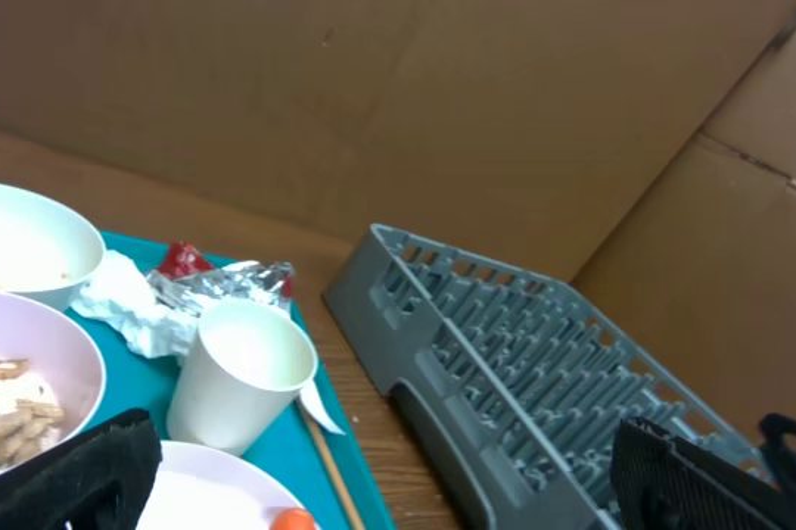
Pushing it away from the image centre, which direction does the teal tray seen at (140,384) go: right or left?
left

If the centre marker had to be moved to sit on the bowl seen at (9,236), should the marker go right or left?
left

